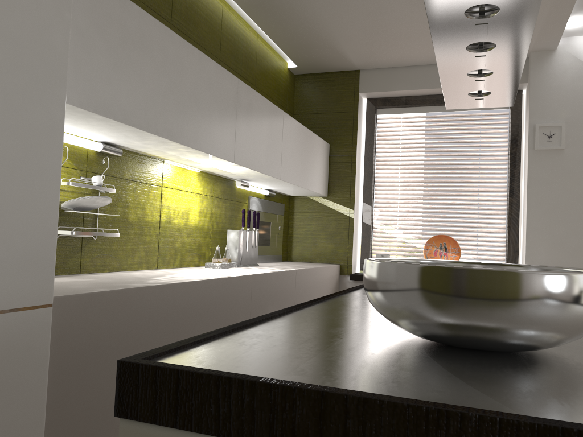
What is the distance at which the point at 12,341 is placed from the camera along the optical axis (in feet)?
3.87

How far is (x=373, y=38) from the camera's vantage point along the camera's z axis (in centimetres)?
346

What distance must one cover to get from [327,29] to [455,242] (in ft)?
5.54

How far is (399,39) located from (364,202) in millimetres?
1322

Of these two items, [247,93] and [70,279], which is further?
[247,93]

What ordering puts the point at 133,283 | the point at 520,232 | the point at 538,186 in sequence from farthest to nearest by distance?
1. the point at 520,232
2. the point at 538,186
3. the point at 133,283

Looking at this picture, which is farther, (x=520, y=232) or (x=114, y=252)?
(x=520, y=232)

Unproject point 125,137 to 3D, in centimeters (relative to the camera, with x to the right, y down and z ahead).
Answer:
(-65, -32, 197)

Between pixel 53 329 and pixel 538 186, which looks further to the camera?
pixel 538 186

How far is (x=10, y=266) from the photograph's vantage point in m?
1.17

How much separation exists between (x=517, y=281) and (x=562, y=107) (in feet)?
11.4

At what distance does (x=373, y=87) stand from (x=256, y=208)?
4.66 ft

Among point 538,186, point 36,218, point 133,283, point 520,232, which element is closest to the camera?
point 36,218

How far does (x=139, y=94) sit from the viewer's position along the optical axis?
1.81 m

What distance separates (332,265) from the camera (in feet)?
12.6

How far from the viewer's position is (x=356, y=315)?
884 millimetres

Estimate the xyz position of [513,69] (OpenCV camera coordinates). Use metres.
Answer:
(0.90, -0.60, 2.04)

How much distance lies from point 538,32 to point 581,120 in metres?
0.68

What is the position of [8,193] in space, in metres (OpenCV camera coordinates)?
(-0.65, -0.06, 1.16)

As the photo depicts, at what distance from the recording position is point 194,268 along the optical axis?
8.80ft

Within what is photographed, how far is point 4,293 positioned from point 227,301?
1.14 m

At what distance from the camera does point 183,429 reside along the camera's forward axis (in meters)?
0.45

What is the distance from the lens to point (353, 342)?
64 centimetres
